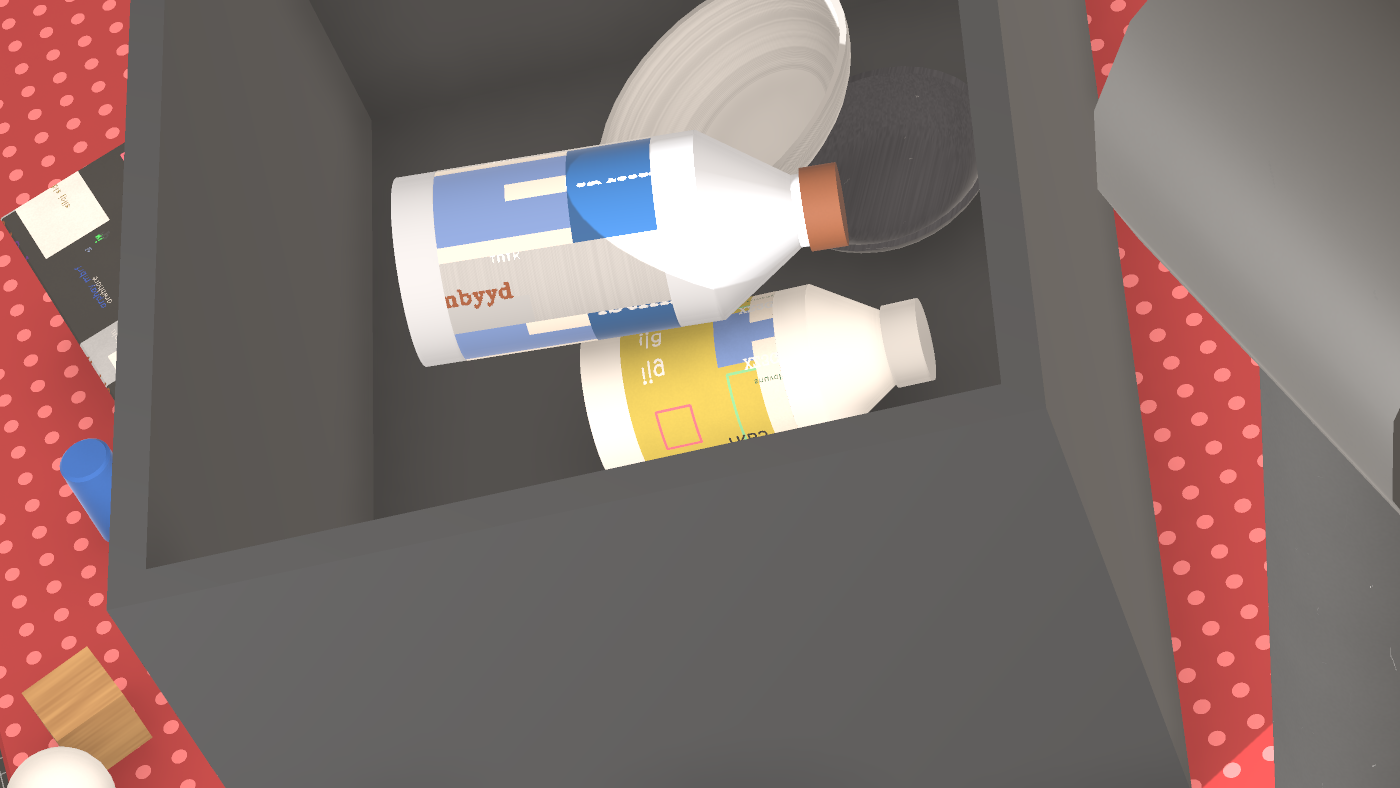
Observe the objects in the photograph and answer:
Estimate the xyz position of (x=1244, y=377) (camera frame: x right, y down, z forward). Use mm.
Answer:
(193, -6, 1675)

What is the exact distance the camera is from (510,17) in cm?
182.7

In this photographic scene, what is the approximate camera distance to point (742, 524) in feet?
4.746

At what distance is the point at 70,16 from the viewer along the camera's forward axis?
1.960 m

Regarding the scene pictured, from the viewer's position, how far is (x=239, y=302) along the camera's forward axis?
1635 mm

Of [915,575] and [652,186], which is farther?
[652,186]

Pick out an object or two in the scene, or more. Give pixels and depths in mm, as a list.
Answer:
- cube [87,710]: 1695 mm
- bottle [750,373]: 1669 mm

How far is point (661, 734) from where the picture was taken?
60.32 inches

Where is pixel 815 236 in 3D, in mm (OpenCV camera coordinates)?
(41, -55, 1656)

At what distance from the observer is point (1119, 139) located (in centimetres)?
91.4

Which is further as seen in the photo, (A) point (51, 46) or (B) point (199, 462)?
(A) point (51, 46)

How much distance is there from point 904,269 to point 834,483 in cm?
32.3

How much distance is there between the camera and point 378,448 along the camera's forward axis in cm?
176.5

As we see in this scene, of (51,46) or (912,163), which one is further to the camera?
(51,46)

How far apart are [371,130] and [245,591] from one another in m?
0.438

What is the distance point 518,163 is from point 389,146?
8.06 inches

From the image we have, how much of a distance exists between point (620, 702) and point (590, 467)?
226 millimetres

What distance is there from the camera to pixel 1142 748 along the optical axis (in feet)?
5.091
